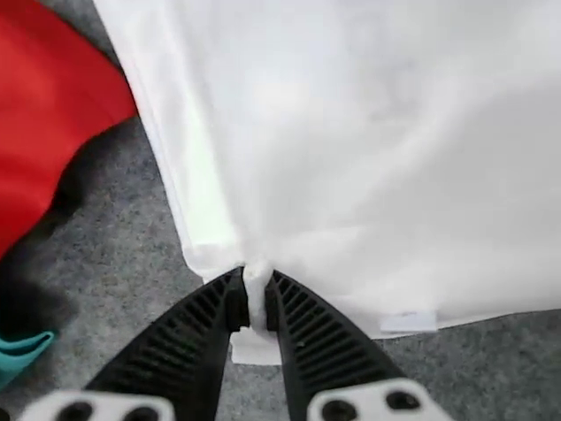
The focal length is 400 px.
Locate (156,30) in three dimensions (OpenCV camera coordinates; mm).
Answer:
(-40, -58, 129)

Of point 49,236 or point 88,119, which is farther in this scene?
point 49,236

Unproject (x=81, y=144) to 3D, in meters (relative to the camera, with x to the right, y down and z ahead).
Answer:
(-0.056, -0.019, 0.113)

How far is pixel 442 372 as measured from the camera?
0.481ft

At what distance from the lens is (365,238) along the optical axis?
13.6cm

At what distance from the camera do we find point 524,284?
0.132 meters

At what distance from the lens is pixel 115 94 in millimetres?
126

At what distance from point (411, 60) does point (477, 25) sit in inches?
0.86

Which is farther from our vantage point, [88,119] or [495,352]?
[495,352]

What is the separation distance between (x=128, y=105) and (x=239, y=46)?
0.133 ft

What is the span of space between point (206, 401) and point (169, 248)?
68 millimetres

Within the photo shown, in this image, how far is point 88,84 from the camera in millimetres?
120

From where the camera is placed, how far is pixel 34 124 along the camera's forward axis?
0.112m

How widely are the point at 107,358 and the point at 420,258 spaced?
12.2cm

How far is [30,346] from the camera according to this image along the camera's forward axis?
13.9 cm

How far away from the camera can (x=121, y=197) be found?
14.2 centimetres

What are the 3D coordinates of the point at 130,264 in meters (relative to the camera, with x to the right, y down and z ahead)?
(-0.055, 0.020, 0.147)

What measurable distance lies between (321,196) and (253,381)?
0.246 feet

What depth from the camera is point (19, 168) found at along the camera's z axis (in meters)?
0.115

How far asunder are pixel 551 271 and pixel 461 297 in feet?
0.094
